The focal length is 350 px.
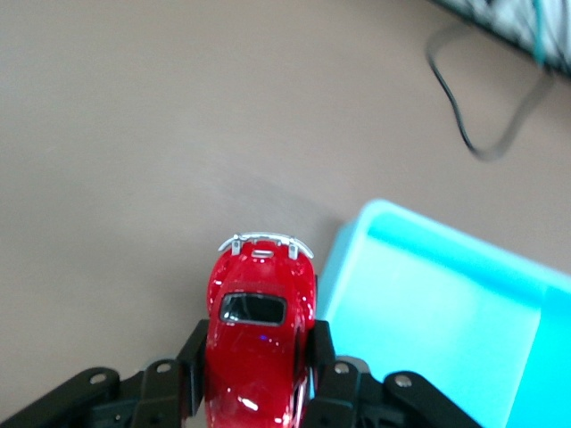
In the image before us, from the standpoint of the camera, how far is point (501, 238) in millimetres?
340

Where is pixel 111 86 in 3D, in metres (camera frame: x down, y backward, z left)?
(-0.120, -0.318, 0.163)

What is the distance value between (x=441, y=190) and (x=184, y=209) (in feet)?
0.812

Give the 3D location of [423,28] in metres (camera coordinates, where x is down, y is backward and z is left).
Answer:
(-0.193, -0.352, -0.139)

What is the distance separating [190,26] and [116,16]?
69 millimetres

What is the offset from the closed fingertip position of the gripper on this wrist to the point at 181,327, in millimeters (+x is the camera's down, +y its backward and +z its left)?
(41, -144, 84)

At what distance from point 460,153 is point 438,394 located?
29.8 cm

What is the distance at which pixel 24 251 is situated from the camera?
301 millimetres

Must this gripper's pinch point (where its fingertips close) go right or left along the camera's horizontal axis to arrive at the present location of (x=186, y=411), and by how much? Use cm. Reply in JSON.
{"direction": "left", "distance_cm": 2.3}

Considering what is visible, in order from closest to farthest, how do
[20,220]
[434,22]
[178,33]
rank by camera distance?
[20,220], [178,33], [434,22]

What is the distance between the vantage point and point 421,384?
10.6 centimetres

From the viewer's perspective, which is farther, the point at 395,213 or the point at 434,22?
the point at 434,22

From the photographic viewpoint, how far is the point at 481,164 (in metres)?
0.345

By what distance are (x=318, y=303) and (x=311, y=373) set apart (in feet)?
0.444

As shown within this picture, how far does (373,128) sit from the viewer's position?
338mm

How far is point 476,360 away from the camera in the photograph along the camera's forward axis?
12.95 inches

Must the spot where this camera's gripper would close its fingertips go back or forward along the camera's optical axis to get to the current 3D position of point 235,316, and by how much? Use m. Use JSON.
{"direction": "back", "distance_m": 0.045}

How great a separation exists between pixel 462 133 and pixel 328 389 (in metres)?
0.323

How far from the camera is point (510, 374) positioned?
33.1 cm

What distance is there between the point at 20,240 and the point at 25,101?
0.126 metres

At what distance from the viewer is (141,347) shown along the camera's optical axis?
303mm

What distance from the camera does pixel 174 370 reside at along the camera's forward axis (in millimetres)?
114

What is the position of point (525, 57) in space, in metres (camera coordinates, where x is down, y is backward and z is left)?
(-0.166, -0.360, -0.250)

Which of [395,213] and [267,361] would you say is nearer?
[267,361]

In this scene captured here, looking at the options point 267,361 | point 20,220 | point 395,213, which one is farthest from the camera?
point 20,220

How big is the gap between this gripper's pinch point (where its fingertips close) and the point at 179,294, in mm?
170

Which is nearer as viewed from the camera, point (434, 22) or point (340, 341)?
point (340, 341)
